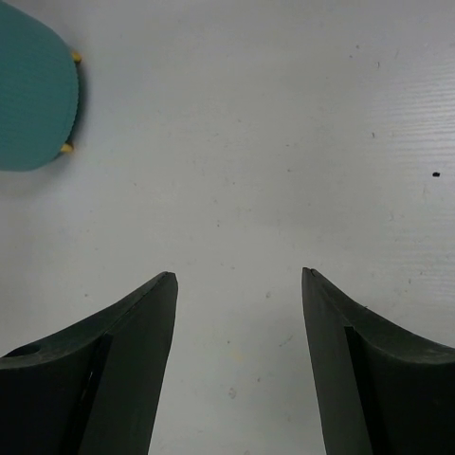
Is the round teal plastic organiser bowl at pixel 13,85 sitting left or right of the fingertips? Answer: Left.
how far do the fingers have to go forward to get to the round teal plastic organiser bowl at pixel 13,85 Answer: About 19.3 centimetres.
